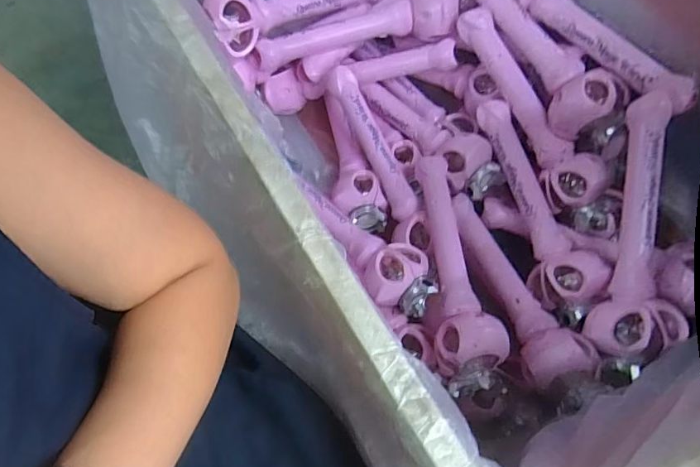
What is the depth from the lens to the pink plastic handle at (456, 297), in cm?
66.1
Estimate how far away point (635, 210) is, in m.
0.59
